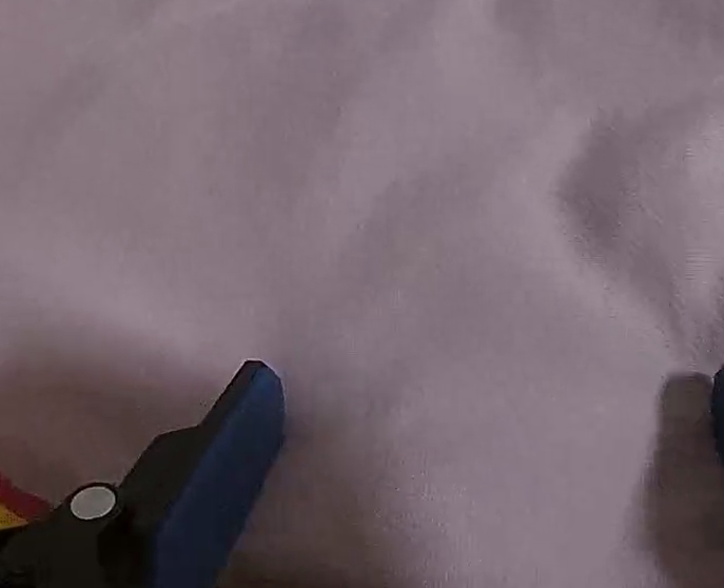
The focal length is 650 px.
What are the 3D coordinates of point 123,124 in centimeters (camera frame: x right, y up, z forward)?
(-7.1, 4.6, 17.7)

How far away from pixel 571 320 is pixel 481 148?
47mm

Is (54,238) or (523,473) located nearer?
(523,473)

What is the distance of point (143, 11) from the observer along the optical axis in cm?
21.1

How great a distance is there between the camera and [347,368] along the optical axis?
0.124 meters

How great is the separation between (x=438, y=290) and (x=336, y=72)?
0.074 m

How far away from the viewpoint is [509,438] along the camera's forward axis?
0.360 feet

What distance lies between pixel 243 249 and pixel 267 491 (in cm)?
5.5

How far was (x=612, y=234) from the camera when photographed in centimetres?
12.3

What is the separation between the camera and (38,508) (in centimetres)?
13.1

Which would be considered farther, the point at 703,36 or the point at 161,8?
the point at 161,8

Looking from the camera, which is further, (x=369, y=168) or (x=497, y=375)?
(x=369, y=168)

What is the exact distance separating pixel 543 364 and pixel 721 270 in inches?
1.59

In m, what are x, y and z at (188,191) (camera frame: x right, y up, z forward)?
(-0.044, 0.024, 0.158)

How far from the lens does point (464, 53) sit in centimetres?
15.9

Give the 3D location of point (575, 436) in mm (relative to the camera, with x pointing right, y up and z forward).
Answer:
(36, -26, 107)

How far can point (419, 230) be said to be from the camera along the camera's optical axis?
5.30 inches

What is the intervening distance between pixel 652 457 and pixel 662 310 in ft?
0.095

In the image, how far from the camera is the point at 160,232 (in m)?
0.153

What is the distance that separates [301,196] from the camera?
0.484ft

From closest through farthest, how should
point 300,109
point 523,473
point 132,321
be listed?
1. point 523,473
2. point 132,321
3. point 300,109

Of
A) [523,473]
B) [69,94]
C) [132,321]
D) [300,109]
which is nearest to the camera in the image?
[523,473]
